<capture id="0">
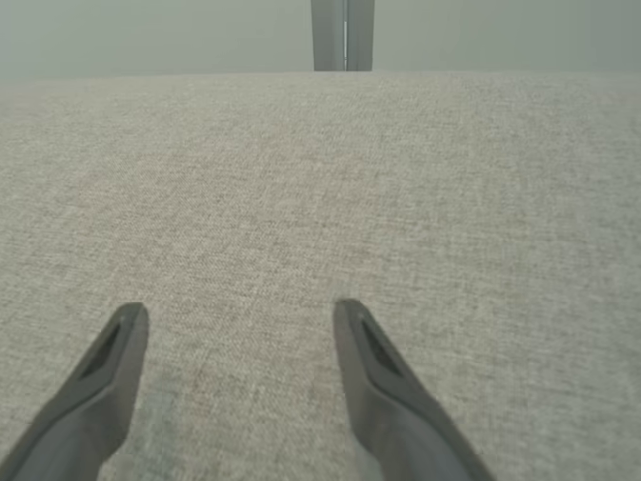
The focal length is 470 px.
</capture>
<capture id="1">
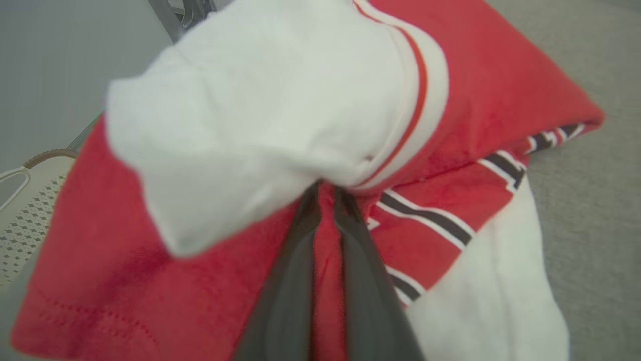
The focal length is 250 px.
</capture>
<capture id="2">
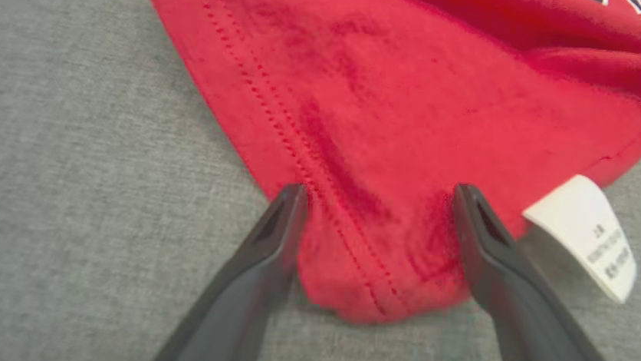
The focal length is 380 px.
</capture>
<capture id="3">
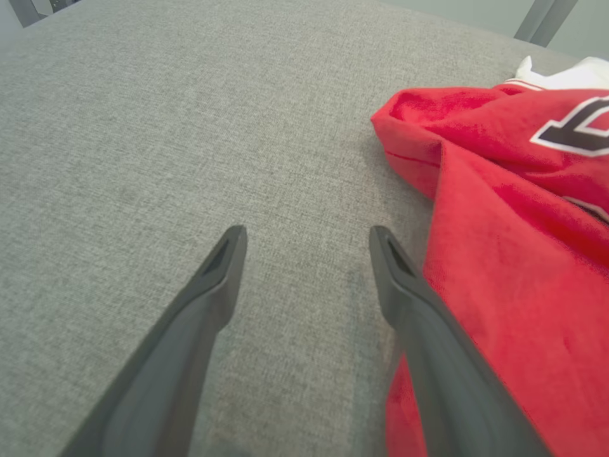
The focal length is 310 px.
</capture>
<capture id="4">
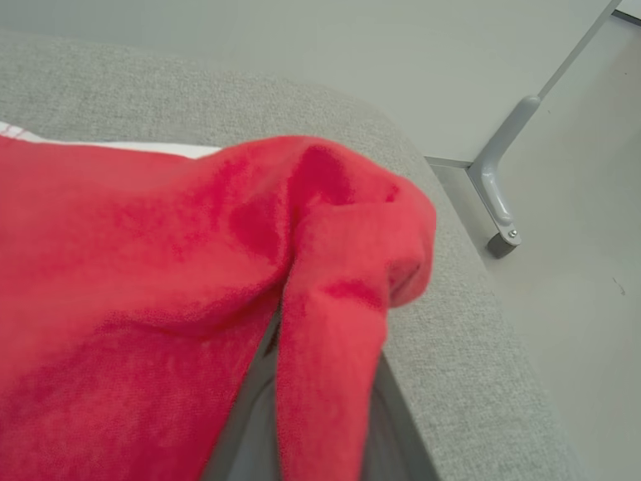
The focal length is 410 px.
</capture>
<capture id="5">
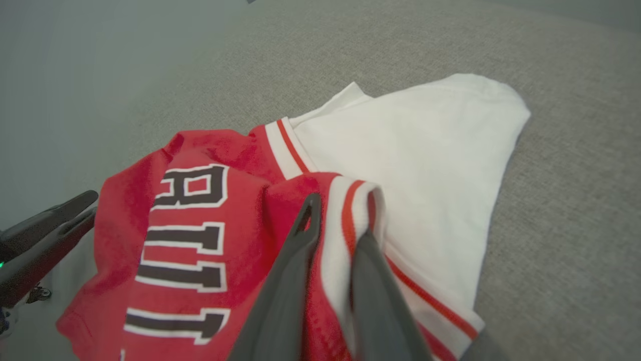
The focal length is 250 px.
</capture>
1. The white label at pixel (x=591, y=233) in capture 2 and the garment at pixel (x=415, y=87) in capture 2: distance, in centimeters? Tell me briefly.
6.8 centimetres or so.
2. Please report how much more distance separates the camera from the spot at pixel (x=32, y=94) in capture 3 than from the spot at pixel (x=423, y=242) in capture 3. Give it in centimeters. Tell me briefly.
2.8 centimetres behind.
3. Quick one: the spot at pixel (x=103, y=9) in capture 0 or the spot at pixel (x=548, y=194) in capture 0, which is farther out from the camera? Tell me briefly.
The spot at pixel (x=103, y=9) in capture 0 is deeper.
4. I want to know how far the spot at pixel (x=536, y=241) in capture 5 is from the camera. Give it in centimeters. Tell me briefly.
11.0 centimetres or so.
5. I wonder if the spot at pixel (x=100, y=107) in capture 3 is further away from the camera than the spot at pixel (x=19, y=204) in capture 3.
Yep.
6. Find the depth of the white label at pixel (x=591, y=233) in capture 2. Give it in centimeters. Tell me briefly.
Depth: 9.1 centimetres.
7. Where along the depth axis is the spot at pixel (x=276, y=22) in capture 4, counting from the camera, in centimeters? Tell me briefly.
55.4 centimetres from the camera.
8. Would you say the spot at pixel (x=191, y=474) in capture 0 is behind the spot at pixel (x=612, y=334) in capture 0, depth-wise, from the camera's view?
Nope.
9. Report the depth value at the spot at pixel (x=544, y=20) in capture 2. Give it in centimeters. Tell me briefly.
About 13.0 centimetres.
